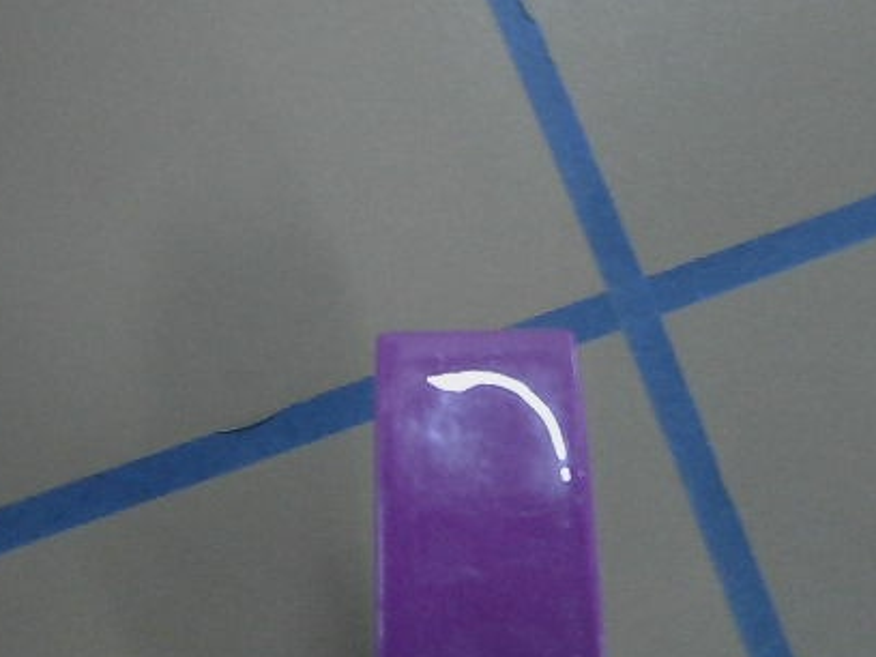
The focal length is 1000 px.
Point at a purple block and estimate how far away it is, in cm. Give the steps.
Location: (488, 576)
Opposite edges: (378, 523), (593, 523)
Apparent span = 593 − 378 = 215 px
Physical span ≈ 3.2 cm
Distance from the camera = focal length × physical span ÷ apparent span = 1000 × 3.2 ÷ 215 = 14.9 cm
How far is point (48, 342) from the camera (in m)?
0.241
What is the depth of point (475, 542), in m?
0.147
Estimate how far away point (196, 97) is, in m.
0.256
